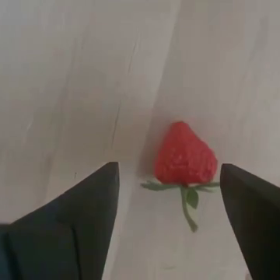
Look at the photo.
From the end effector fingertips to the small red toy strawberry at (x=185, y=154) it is 2.8 centimeters.
